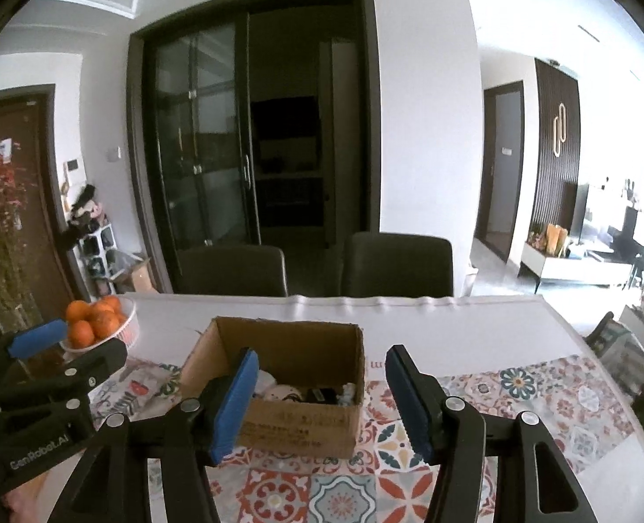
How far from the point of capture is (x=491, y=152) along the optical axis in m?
2.925

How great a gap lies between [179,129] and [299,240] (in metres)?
1.249

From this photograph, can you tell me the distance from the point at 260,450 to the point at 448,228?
1.508 m

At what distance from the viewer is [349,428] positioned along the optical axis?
277 millimetres

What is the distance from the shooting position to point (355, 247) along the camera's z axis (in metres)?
0.898

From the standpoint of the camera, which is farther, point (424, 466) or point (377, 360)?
point (377, 360)

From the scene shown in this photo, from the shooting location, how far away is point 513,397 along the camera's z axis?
376 mm

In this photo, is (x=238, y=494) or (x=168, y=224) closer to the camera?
(x=238, y=494)

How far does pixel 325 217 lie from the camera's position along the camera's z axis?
1.772 m

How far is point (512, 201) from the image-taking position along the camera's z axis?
8.456 ft

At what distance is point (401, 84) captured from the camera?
1.163 m

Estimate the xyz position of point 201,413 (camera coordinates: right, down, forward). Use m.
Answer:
(-0.040, 0.049, 0.073)

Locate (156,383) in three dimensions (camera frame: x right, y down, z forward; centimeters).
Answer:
(-32.4, 23.0, 41.6)

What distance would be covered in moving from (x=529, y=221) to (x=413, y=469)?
9.164 feet

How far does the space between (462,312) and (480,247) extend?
297.6 centimetres

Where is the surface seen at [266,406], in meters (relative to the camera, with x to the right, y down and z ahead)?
(-0.064, 0.164, 0.274)

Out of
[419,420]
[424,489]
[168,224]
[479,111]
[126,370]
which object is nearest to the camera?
[419,420]

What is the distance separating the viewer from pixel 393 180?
4.551ft

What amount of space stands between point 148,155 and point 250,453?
1.864 meters

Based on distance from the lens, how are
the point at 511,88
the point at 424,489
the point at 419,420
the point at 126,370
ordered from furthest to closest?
the point at 511,88 > the point at 126,370 > the point at 424,489 > the point at 419,420

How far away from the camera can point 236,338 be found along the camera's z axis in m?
0.423

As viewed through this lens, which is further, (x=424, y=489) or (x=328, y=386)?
(x=328, y=386)

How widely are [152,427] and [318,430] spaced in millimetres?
272
